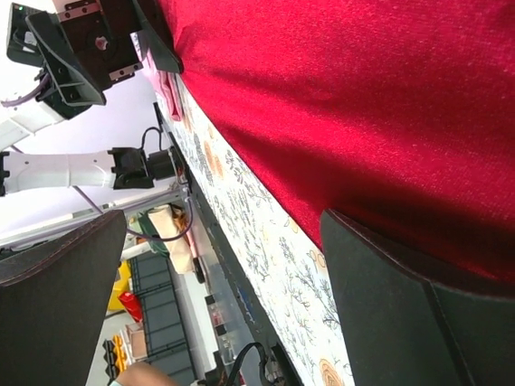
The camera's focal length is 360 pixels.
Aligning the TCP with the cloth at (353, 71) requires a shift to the right.
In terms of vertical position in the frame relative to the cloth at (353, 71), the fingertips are further down.
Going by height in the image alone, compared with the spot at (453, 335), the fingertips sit higher.
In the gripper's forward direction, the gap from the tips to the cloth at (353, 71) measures 11 millimetres.
